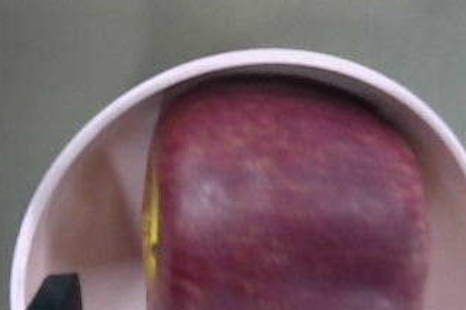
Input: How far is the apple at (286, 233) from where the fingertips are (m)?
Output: 0.015 m
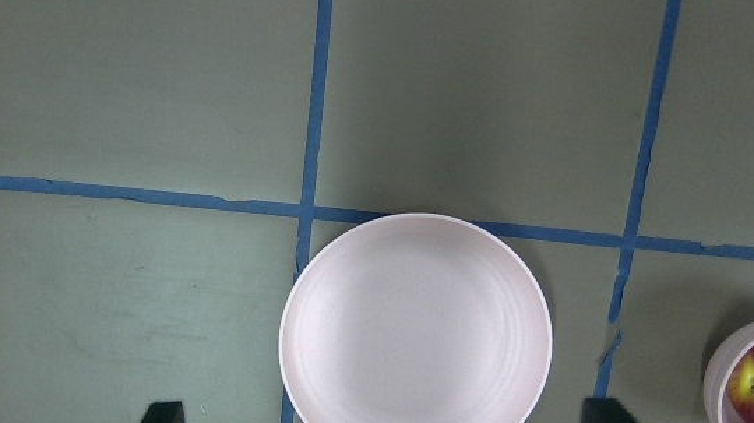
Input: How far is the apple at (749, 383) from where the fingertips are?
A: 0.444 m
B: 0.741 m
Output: A
